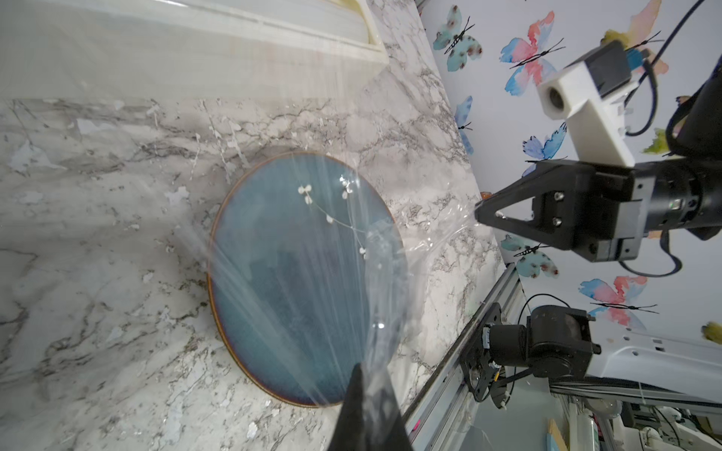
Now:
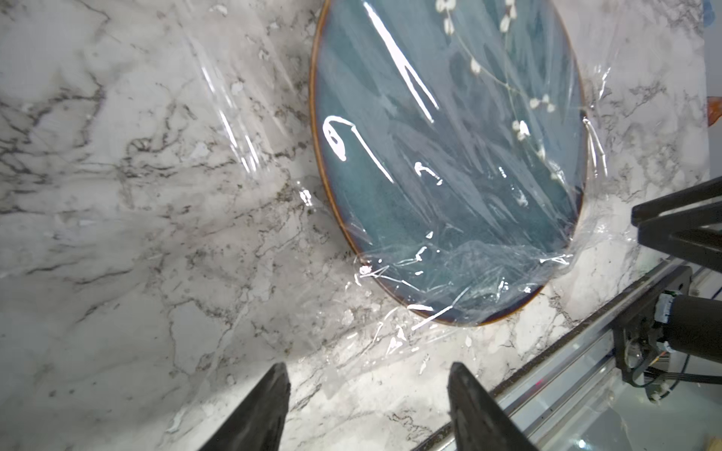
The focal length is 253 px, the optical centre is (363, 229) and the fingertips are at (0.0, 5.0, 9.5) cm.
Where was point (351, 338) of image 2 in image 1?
[257, 446]
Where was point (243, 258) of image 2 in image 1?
[154, 410]
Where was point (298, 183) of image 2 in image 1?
[201, 334]
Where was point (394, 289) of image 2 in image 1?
[289, 399]
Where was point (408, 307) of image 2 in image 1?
[302, 406]
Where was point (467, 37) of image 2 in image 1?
[321, 204]
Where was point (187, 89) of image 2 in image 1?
[104, 290]
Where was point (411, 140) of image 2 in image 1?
[287, 283]
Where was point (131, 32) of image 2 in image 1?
[56, 261]
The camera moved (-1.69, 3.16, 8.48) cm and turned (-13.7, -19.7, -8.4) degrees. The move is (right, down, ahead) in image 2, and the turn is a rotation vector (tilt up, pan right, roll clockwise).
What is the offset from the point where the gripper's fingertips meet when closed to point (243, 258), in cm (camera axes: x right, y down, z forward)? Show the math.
Match in image 1: (154, 410)
Lens distortion: small, but non-square pixels can throw off triangulation
Depth by eye ~ 12.5 cm
Right of the camera ~ -6.0 cm
Down from the camera ~ 1.3 cm
From the fingertips = (right, down, depth) - fingertips = (-6.0, 1.3, 12.5) - (0.0, 5.0, 9.5) = (-6.0, -3.7, 3.0) cm
Between the fingers? no
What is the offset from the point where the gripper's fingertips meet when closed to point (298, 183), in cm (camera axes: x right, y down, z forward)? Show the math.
Match in image 1: (201, 334)
Lens distortion: small, but non-square pixels can throw off triangulation
Depth by eye ~ 13.4 cm
Right of the camera = (x - centre x) * depth / focal length = (298 - 363) * 13.4 / 253 = -3.4 cm
Down from the camera = (y - centre y) * depth / focal length = (183 - 229) * 13.4 / 253 = -2.4 cm
From the fingertips = (right, down, depth) - fingertips = (-3.4, -2.4, 13.4) - (0.0, 5.0, 9.5) = (-3.4, -7.4, 3.9) cm
Between the fingers? no
